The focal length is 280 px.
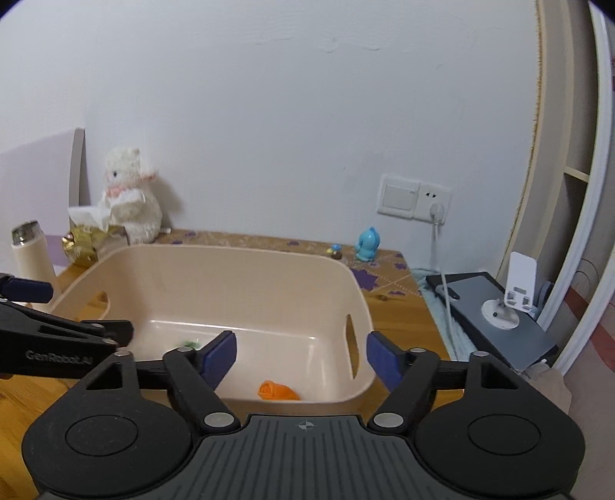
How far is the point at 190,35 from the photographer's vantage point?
0.44m

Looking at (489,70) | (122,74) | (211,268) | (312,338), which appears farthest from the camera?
(122,74)

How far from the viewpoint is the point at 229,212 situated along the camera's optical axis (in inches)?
25.65

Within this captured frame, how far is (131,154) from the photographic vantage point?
50.4 centimetres

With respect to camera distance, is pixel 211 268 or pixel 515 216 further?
pixel 515 216

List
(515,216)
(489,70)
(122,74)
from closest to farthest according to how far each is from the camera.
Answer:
(489,70) → (122,74) → (515,216)

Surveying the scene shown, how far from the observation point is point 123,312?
0.32m

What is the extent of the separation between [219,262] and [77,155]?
0.62 meters

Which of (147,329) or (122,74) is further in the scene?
(122,74)

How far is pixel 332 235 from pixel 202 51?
532 mm

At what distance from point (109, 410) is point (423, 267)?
28.95 inches

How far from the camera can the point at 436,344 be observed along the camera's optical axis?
38.7 centimetres

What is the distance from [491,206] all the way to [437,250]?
188 mm

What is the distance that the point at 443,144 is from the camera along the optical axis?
54.3 cm

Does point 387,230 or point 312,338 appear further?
point 387,230

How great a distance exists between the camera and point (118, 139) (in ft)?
1.84

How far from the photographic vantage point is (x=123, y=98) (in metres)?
0.51

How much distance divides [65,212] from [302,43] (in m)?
0.71

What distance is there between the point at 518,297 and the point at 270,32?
72.9cm

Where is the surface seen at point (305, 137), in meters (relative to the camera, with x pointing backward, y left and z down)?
(-0.561, 0.000, -0.278)

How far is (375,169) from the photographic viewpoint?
0.59 metres

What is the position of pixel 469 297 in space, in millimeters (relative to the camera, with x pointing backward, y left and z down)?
(-564, -368, 63)

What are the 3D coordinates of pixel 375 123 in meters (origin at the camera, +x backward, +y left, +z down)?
(-0.537, -0.150, -0.308)
